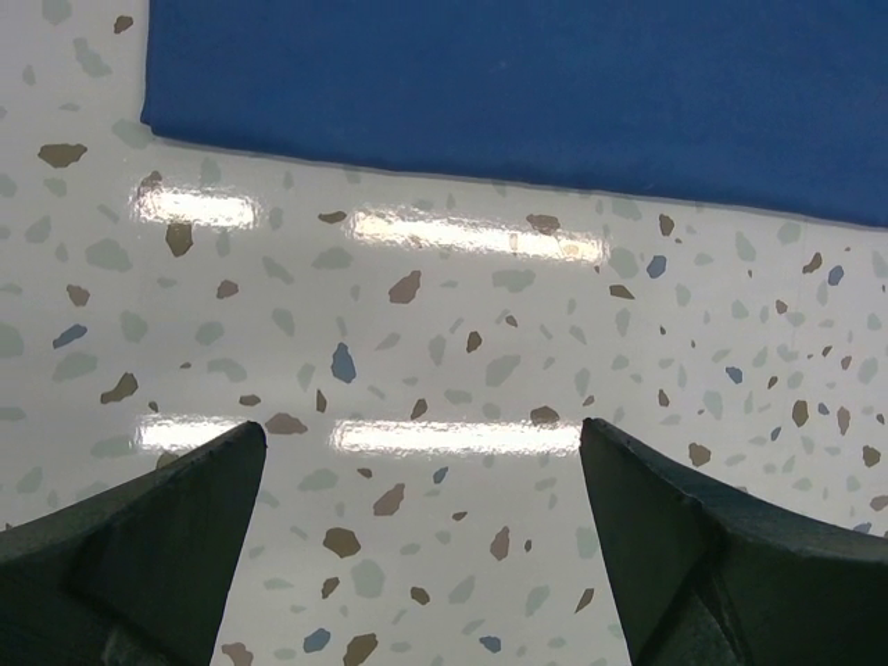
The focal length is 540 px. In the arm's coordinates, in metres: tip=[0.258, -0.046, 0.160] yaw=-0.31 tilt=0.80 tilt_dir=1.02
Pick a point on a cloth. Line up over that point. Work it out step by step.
Cloth: at (751, 103)
Going straight down, the gripper lands at: (367, 362)
Offset right in the picture ≈ 0.237 m
Offset up in the picture ≈ 0.158 m
Picture right, in the arm's axes = (cos(yaw), sin(yaw)) = (cos(-0.31), sin(-0.31)) = (0.952, -0.305)
Picture up, in the arm's axes = (-sin(yaw), cos(yaw)) = (0.305, 0.952)
Move = offset right × picture right + offset up × picture up = 0.237 × (0.952, -0.305) + 0.158 × (0.305, 0.952) = (0.274, 0.078) m
Target = tip + move = (0.258, -0.046) + (0.274, 0.078) = (0.532, 0.032) m
Length of the move = √(0.274² + 0.078²) = 0.285 m
Already lined up (within 0.02 m)? 0.285 ≥ 0.02, so no
